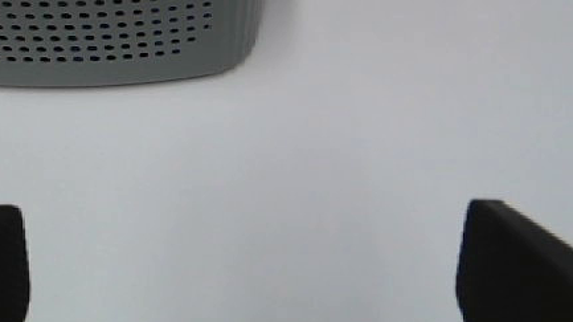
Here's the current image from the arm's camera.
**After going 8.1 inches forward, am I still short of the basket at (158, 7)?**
yes

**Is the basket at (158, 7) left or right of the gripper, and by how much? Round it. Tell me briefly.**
My estimate is 2 inches left.

